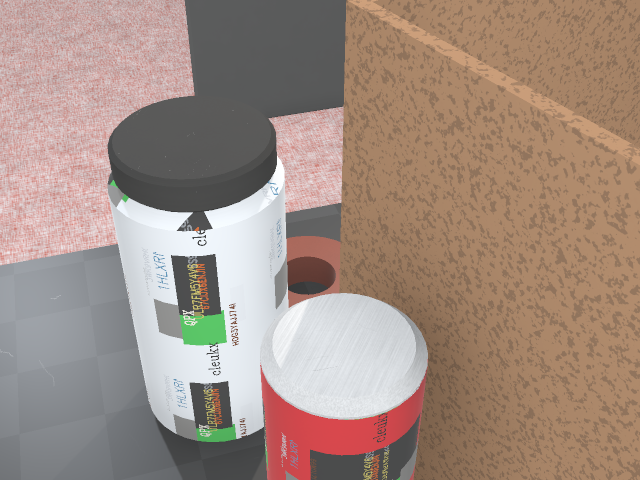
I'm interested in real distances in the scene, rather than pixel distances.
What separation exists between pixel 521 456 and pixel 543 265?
7.5 cm

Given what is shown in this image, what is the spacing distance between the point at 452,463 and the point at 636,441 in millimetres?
97

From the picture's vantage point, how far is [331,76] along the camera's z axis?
2.29 meters

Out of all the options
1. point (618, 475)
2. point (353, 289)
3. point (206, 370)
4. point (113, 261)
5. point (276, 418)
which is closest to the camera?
point (618, 475)

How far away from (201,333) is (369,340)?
0.339 ft

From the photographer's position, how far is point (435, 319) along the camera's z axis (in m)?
0.27

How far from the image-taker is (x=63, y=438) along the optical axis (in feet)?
1.28

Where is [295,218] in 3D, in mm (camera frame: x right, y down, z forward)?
(-16, -14, 526)

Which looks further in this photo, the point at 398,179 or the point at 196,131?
the point at 196,131

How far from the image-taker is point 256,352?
356mm

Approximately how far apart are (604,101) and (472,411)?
0.16 metres

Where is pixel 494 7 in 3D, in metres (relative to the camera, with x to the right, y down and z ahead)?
(0.060, -0.080, 0.282)

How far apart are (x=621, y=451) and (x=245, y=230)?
15.6 centimetres

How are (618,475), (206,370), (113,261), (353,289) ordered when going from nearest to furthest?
(618,475)
(353,289)
(206,370)
(113,261)

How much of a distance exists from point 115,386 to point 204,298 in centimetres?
12.0

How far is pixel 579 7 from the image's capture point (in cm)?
30.9

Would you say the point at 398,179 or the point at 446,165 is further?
the point at 398,179

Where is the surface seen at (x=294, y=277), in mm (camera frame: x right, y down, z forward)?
(-15, 22, 475)

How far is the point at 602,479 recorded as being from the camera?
0.23 metres

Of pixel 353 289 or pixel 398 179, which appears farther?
pixel 353 289

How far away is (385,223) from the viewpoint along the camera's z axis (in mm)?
278

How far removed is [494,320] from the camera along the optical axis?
0.806 ft

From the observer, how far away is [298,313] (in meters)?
0.27
